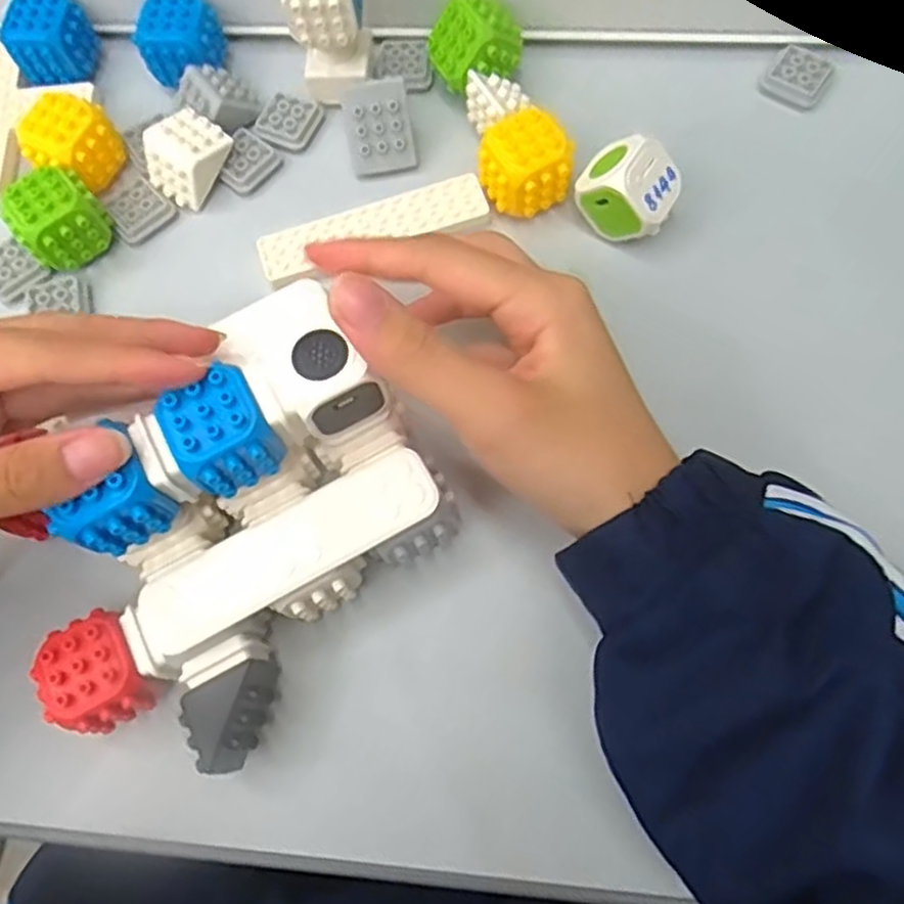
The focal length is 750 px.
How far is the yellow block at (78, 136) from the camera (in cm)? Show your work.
Edges: (22, 117), (126, 164)
True span ≈ 5.2 cm
Span in the image = √((126 − 22)² + (164 − 117)²) = 114 px
Depth = focal length × true span / span in the image = 750 × 5.2 / 114 = 34.2 cm
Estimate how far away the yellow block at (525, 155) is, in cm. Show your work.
Edges: (525, 107), (525, 219)
True span ≈ 4.9 cm
Span in the image = 219 − 107 = 112 px
Depth = focal length × true span / span in the image = 750 × 4.9 / 112 = 32.8 cm
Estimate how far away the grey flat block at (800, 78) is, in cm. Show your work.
Edges: (770, 63), (825, 92)
True span ≈ 2.9 cm
Span in the image = √((825 − 770)² + (92 − 63)²) = 62 px
Depth = focal length × true span / span in the image = 750 × 2.9 / 62 = 35.1 cm
